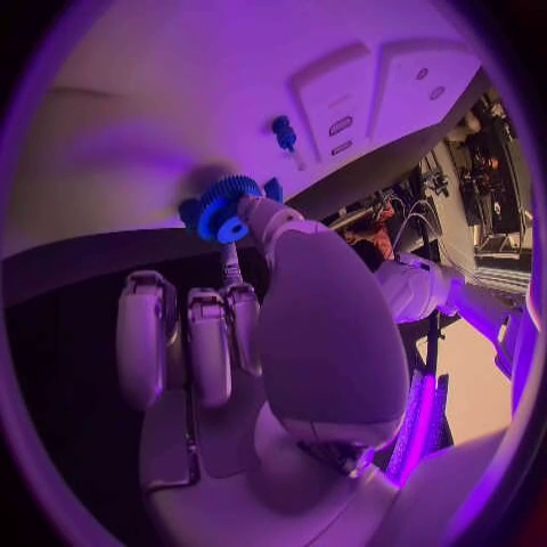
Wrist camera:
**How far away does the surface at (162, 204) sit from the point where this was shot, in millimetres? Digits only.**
115

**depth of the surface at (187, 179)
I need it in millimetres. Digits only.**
107

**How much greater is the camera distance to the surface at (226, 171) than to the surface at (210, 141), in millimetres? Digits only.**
37

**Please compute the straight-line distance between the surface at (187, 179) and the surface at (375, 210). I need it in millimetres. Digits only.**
1451

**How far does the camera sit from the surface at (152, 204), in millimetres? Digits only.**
107

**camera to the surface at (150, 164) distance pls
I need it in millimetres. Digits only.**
74

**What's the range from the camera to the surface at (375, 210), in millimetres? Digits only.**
1105

